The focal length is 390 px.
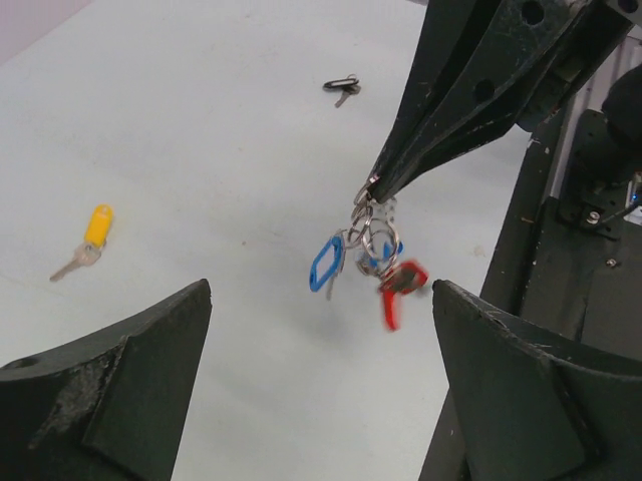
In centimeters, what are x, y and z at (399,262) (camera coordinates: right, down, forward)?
(8.0, 2.0, 41.9)

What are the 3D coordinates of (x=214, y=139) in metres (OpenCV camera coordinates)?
(-0.139, -0.130, 0.491)

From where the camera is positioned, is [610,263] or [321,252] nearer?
[321,252]

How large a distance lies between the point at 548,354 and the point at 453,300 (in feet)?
0.152

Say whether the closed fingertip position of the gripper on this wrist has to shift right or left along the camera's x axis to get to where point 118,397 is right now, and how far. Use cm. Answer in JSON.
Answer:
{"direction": "left", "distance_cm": 4.2}

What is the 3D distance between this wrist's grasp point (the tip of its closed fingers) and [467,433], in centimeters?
6.8

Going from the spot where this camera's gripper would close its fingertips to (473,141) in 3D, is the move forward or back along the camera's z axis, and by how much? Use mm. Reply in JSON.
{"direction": "forward", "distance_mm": 53}

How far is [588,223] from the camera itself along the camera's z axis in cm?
43.9

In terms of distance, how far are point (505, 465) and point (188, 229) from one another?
1.287 feet

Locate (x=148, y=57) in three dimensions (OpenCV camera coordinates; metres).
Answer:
(-0.254, -0.269, 0.562)

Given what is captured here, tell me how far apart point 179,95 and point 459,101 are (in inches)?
18.54

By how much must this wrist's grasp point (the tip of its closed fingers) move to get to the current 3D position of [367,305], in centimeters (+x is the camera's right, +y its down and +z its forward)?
(4.5, 4.4, 24.4)

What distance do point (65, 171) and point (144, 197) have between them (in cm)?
10.6

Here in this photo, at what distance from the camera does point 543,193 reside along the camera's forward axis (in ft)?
1.570

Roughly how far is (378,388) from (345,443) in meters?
0.055

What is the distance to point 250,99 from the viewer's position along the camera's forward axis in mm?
528

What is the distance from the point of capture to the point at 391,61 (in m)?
0.578

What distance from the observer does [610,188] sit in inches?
18.19

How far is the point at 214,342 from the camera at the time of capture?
1.212 ft

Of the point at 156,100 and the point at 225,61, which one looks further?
the point at 225,61

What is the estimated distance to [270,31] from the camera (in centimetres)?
60.2

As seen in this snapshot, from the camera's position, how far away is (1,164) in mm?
460

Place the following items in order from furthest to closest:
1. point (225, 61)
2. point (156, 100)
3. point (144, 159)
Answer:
1. point (225, 61)
2. point (156, 100)
3. point (144, 159)

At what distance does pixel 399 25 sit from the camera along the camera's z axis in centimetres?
62.4

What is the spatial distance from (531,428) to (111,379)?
0.285ft

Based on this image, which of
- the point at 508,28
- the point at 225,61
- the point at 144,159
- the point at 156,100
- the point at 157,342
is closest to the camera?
the point at 157,342

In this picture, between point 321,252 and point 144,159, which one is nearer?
point 321,252
